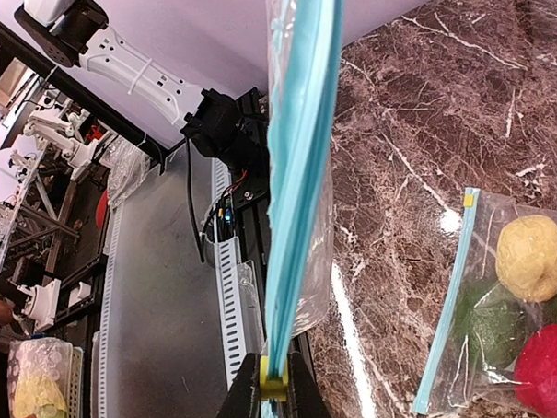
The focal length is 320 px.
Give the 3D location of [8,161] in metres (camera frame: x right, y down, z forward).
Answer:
(-3.356, -0.583, 2.898)

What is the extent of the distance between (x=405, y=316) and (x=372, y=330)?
39mm

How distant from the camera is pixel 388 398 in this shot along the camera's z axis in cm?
26.5

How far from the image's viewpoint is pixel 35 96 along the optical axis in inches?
26.68

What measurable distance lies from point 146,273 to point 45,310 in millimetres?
474

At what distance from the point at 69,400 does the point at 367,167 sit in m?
0.750

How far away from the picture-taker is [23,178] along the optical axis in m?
2.929

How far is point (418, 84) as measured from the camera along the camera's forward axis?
1.386 feet

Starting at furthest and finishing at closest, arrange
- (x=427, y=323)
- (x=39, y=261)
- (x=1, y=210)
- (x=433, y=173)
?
(x=39, y=261), (x=1, y=210), (x=433, y=173), (x=427, y=323)

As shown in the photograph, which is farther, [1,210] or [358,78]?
[1,210]

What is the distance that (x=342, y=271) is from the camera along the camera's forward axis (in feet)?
1.193

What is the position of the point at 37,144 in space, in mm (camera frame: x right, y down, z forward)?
(-2970, -795, 3046)

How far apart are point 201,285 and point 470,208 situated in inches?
15.58

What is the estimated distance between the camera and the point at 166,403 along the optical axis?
408 millimetres

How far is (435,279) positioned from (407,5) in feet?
1.796

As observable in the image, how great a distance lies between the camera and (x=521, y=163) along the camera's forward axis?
0.286 m

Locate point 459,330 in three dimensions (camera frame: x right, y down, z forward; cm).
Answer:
(15.1, 10.1, 21.9)

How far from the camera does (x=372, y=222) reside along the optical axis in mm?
371

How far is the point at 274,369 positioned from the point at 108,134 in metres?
1.309

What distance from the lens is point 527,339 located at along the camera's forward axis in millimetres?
185

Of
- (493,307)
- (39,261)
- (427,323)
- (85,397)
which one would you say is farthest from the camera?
(39,261)

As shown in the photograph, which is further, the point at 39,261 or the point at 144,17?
the point at 39,261

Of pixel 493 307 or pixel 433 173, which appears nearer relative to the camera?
pixel 493 307
